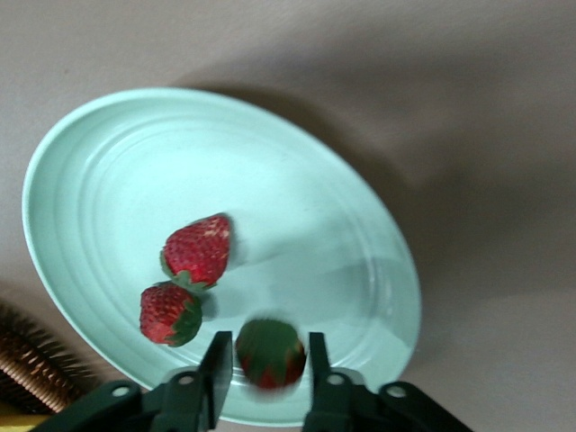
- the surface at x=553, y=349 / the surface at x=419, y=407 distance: 4.4 in
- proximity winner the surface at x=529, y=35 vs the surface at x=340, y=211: the surface at x=529, y=35
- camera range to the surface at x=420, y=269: 6.4 in
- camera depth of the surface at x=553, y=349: 6.6 in
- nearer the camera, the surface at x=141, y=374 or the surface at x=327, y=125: the surface at x=327, y=125
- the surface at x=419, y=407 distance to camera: 4.0 in
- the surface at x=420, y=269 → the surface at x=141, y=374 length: 7.2 in
